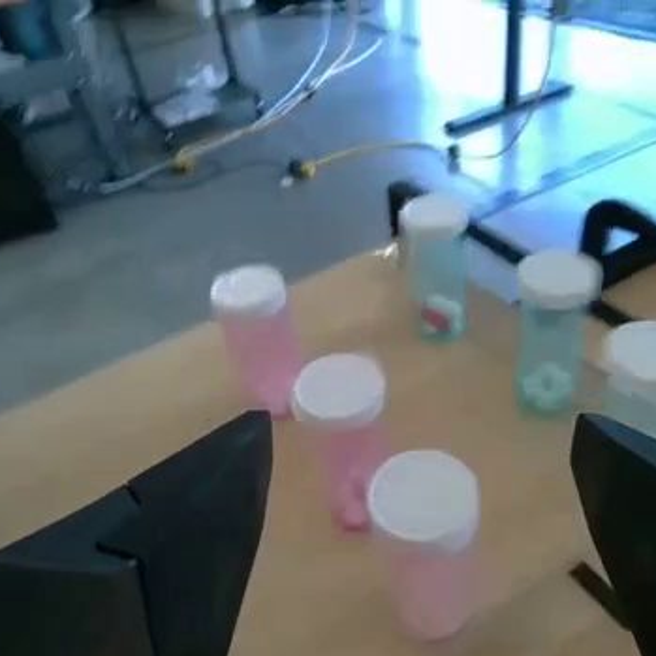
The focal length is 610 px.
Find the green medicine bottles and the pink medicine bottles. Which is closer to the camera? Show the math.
Green medicine bottles: pixel (549, 339), depth ≈ 21.7 cm
Pink medicine bottles: pixel (416, 536), depth ≈ 13.9 cm
Compare the depths: 13.9 < 21.7
Closer to the camera: pink medicine bottles
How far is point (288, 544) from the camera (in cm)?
21.0
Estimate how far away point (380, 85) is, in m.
3.43
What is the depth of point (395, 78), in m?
3.51
